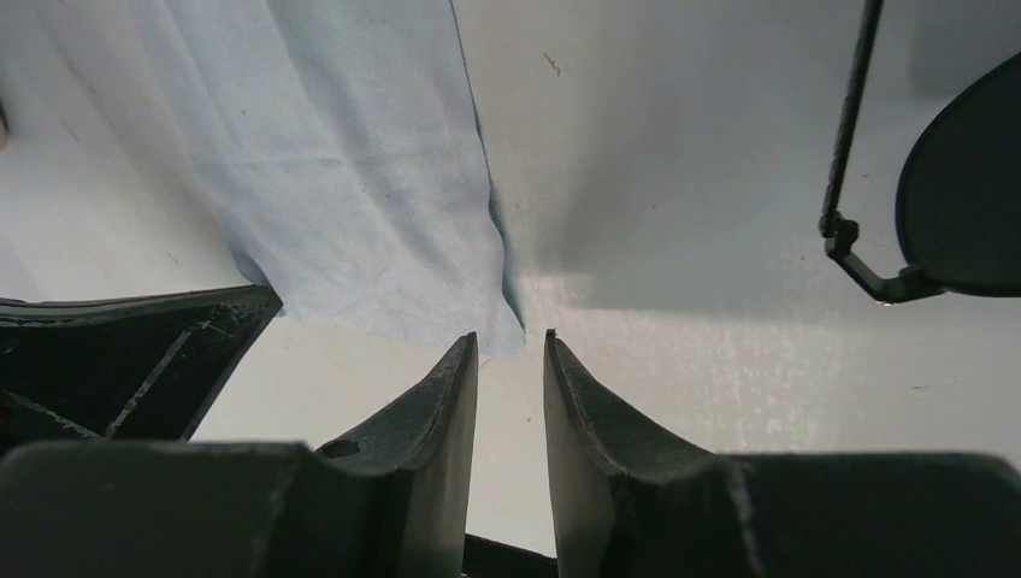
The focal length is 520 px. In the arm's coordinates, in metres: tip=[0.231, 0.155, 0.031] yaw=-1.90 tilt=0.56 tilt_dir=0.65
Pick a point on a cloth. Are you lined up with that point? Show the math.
Cloth: at (313, 89)
Going straight down, the gripper lands at: (542, 307)
Error right in the picture ≈ -0.080 m
Error up in the picture ≈ 0.059 m
Picture right, in the arm's axes = (cos(yaw), sin(yaw)) = (cos(-1.90), sin(-1.90)) = (-0.323, -0.946)
Picture up, in the arm's axes = (-sin(yaw), cos(yaw)) = (0.946, -0.323)
Move = error right * picture right + error up * picture up = -0.080 * (-0.323, -0.946) + 0.059 * (0.946, -0.323) = (0.082, 0.057) m
Goal = tip + move = (0.231, 0.155) + (0.082, 0.057) = (0.313, 0.212) m
Length of the move = sqrt(0.082^2 + 0.057^2) = 0.100 m
Lined up (within 0.02 m)? 0.100 >= 0.02, so no
